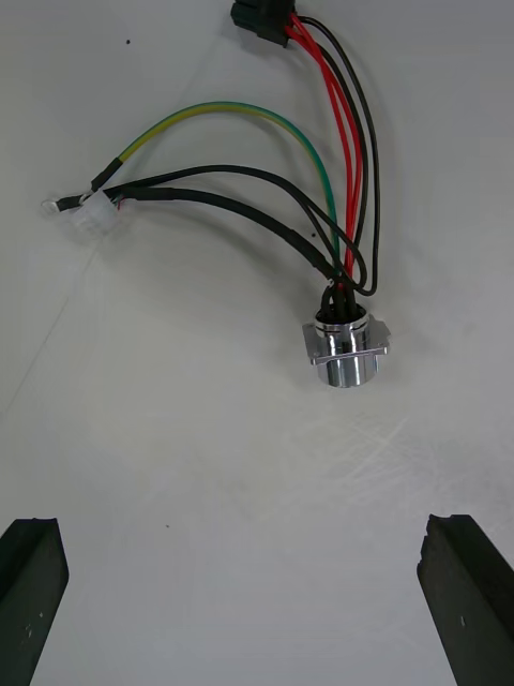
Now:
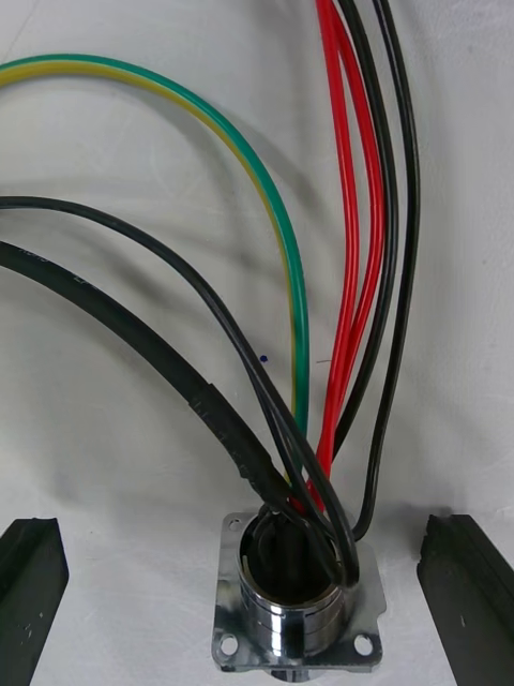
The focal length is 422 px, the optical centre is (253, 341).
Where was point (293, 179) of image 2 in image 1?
[319, 144]
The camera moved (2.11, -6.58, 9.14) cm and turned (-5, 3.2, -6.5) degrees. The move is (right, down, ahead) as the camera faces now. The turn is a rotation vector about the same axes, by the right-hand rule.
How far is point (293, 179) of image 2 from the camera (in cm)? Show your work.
Same point in image 1: (319, 144)
Lens distortion: small
With the camera's turn undone = (319, 144) rotated by (5, -3.2, 6.5) degrees = (322, 107)
Disparity in y = 107 - 179 = -72 px
Pixels from centre = 107 - 341 = -234 px
Depth = (focal length * move down - pixels from centre * move ahead) / disparity = (422 * (-6.58) - (-234) * 9.14) / (-72) = (-2776.76 - (-2138.76)) / (-72) = -638 / (-72) = 8.9 cm
